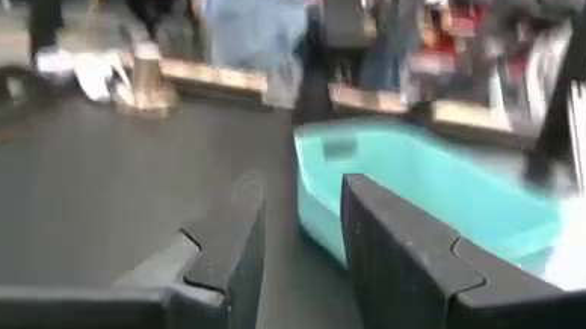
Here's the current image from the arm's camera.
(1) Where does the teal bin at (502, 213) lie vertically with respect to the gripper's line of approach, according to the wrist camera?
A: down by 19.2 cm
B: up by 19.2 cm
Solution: A
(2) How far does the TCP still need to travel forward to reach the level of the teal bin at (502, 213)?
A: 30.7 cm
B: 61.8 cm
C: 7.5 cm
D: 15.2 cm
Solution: A
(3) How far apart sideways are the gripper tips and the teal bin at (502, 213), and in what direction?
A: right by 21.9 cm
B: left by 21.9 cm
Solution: A
